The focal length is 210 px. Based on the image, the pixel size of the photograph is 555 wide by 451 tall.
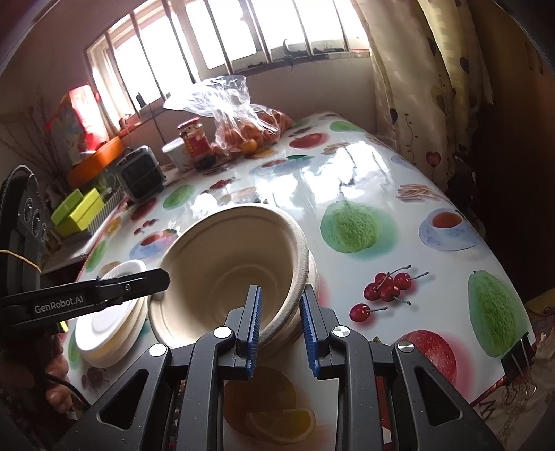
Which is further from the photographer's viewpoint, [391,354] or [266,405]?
[266,405]

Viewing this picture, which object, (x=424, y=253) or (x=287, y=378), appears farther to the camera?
(x=424, y=253)

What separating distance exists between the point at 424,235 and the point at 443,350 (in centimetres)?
12.6

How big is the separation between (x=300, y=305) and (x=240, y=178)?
34.9 cm

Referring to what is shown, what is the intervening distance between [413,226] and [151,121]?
901mm

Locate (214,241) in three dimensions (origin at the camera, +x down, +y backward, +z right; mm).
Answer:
(5, -189, -57)

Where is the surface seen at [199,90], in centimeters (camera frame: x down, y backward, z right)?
(-40.4, -46.4, -21.4)

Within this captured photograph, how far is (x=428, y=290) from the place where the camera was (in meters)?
0.15

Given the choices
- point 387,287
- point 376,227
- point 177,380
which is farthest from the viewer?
point 376,227

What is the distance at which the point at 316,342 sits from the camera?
74mm

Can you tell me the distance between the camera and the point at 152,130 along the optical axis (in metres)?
0.67

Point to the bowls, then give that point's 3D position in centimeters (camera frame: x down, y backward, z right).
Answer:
[215, 264], at (2.6, -19.0, -5.7)

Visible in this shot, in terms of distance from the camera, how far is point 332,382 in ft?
0.43

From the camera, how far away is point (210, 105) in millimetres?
478

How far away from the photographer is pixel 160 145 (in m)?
0.72

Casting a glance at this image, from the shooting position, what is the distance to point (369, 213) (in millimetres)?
246

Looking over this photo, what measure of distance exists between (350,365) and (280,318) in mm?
52

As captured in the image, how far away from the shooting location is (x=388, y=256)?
19.6 cm
